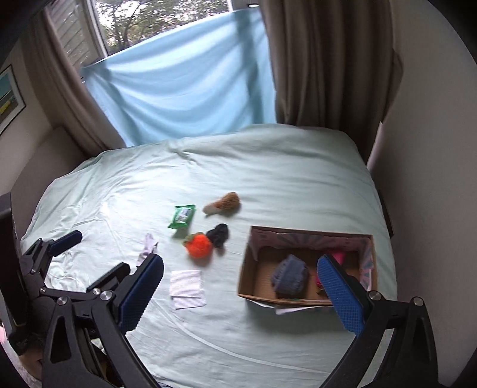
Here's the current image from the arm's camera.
the grey cloth seen at (289, 279)/the cardboard box seen at (269, 245) farther from lens:
the cardboard box
width (the green packet seen at (184, 213)):
0.058 m
